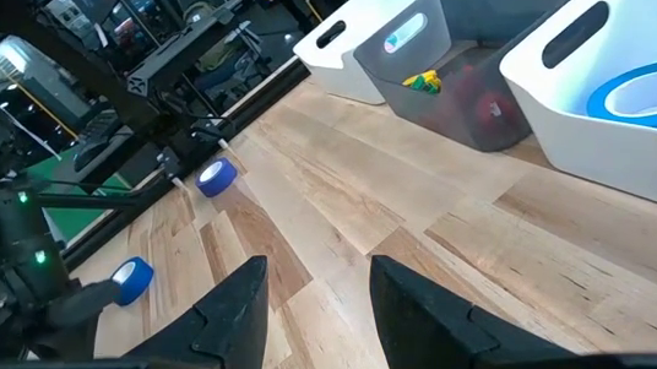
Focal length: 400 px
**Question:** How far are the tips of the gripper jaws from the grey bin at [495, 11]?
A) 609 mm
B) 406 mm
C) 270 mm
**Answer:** B

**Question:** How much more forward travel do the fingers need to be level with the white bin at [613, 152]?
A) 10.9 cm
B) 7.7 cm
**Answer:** A

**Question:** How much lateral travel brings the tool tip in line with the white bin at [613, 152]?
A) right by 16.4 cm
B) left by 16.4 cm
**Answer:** A

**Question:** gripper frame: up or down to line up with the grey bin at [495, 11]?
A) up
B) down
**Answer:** A

